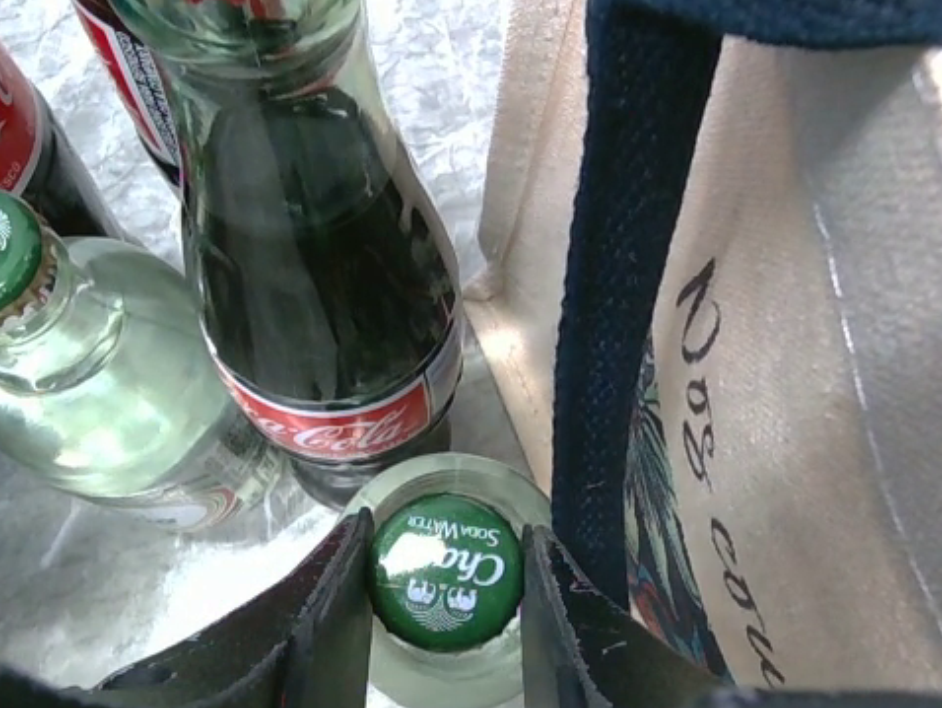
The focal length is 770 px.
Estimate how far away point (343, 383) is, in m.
0.151
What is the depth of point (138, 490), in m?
0.201
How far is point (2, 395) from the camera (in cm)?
16.7
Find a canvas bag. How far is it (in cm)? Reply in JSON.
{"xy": [891, 509], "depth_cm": 6.8}
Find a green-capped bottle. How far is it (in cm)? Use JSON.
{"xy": [81, 361], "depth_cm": 16.5}
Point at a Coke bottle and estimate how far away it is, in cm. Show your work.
Pixel: (318, 253)
Edges: (188, 246), (416, 179)
Apparent size = √((416 − 188)² + (246 − 179)²) = 238 px
Real size ≈ 4.0 cm
Distance = focal length × real size ÷ apparent size = 770 × 4.0 ÷ 238 = 12.9 cm
